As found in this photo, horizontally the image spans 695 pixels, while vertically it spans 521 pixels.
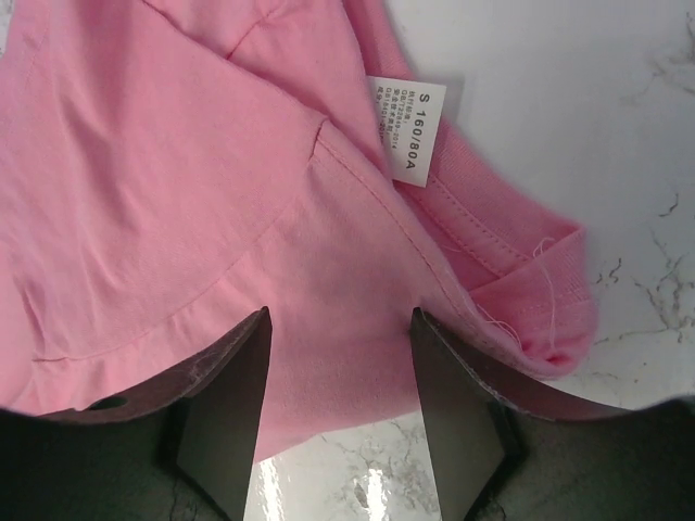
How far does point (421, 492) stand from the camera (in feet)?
0.570

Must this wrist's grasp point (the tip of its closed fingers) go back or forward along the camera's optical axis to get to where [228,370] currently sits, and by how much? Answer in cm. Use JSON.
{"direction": "back", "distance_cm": 5.3}

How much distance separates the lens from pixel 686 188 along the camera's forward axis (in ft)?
0.367

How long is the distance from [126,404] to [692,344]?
145mm

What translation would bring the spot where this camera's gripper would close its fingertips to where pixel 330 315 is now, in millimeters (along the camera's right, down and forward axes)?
(-4, -1, 8)

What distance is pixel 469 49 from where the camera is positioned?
0.126 m

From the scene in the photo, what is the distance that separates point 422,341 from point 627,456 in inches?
3.47

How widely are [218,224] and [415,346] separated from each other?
93 mm

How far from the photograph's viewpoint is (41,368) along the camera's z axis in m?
0.237

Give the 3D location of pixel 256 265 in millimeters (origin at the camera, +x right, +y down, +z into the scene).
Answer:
(-35, 2, 168)

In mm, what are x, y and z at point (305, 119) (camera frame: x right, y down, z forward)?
(-14, -49, 146)

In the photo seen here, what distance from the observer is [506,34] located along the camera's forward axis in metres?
0.121

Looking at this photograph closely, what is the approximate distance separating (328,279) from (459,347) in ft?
0.202

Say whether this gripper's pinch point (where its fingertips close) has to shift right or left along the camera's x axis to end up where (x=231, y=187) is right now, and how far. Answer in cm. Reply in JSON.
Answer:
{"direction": "left", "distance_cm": 4.3}

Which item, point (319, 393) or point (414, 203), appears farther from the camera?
point (319, 393)

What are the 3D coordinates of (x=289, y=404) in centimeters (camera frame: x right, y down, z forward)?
(-2.2, 5.6, 16.7)

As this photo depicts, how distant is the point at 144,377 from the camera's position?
0.208m

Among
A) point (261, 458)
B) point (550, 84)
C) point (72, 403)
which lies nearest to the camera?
point (550, 84)

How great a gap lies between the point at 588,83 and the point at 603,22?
0.049 ft

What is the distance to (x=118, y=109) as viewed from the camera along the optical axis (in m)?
0.183

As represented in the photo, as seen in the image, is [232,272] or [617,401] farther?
[232,272]

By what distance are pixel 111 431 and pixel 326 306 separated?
0.109 metres

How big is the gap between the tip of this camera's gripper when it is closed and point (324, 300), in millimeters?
12

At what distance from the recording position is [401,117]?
136 mm

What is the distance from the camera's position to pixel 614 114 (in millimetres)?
115

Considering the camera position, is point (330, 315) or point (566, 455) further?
point (330, 315)

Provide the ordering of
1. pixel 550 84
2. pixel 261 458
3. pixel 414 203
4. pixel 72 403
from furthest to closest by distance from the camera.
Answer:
pixel 72 403 → pixel 261 458 → pixel 414 203 → pixel 550 84
